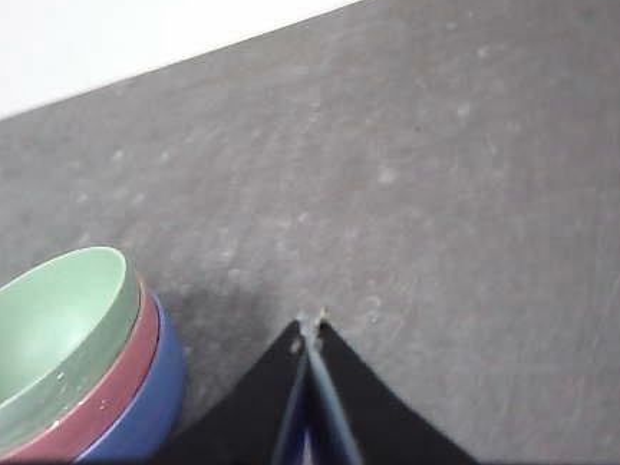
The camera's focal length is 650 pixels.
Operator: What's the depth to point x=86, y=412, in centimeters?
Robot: 33.4
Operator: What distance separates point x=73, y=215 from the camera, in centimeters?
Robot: 68.1
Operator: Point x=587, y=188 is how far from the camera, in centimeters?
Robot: 41.8
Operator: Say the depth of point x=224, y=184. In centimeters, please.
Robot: 60.5
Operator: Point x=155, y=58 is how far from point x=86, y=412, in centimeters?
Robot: 64.2
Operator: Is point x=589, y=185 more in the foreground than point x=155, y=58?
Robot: yes
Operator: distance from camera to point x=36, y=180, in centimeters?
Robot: 78.0
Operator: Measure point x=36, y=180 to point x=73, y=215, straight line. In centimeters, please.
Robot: 13.7
